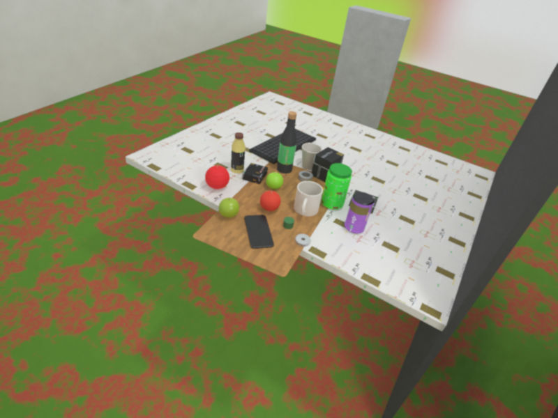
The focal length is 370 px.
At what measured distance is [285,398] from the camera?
135.3 cm

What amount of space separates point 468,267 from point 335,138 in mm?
846

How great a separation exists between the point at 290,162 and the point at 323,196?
212mm

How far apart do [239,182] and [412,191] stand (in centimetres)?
65.4

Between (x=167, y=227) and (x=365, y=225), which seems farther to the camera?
(x=167, y=227)

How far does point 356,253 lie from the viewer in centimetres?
110.2

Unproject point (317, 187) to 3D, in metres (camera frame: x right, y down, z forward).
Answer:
(0.126, -0.070, 1.223)

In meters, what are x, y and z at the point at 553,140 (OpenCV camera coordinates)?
(0.554, -0.139, 0.746)

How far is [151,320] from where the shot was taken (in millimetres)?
1540

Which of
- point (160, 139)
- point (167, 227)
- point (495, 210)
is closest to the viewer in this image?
point (495, 210)

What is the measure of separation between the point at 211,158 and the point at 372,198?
0.643m

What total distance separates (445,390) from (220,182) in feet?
3.877

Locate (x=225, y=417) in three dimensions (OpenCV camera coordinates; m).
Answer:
(-0.184, 0.722, 1.278)

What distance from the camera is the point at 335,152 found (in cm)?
137.7

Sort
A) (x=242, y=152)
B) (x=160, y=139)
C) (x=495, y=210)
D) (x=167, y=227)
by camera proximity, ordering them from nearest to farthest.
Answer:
(x=495, y=210)
(x=242, y=152)
(x=167, y=227)
(x=160, y=139)

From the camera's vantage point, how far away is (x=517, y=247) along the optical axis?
2.194 m

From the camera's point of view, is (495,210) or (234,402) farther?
(234,402)

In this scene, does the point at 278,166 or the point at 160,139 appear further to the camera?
the point at 160,139

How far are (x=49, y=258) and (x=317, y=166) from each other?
133.2 centimetres

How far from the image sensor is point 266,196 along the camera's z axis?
1.172 m

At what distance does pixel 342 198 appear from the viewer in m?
1.226

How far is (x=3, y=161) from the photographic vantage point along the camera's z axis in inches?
89.73

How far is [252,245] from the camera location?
1.063 m
